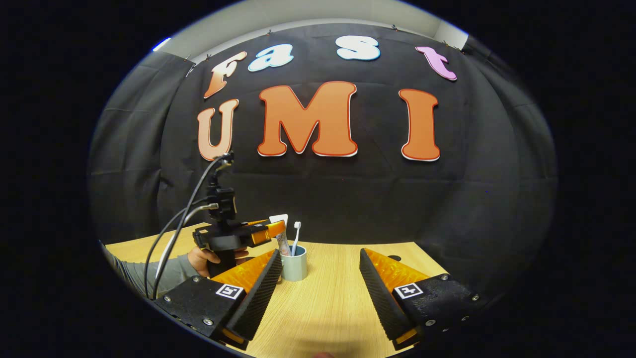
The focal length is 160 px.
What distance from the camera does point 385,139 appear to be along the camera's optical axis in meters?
0.47

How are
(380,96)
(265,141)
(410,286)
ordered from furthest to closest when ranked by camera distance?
(265,141), (380,96), (410,286)

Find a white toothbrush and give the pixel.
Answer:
(297, 227)

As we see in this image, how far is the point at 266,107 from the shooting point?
0.52m

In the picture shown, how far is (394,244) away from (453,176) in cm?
38.7

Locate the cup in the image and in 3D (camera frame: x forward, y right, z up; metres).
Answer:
(294, 269), at (0.351, -0.064, -0.253)

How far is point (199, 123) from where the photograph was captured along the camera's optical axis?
59.9 centimetres

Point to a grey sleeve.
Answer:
(133, 271)

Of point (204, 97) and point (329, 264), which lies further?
point (204, 97)

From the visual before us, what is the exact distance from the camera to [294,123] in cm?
50.9

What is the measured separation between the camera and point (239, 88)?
0.53 metres

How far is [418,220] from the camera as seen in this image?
0.51 metres

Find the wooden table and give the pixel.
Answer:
(328, 308)

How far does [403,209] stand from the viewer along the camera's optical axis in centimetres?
51.7

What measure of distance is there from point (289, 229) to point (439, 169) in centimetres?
64.2

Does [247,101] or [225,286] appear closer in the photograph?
[225,286]

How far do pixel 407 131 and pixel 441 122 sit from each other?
0.17 metres

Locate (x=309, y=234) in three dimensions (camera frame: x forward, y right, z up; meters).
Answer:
(0.610, -0.040, -0.234)

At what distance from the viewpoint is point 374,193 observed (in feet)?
1.72

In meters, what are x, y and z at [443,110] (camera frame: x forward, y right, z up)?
(0.398, 0.467, 0.311)

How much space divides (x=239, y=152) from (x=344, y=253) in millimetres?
600
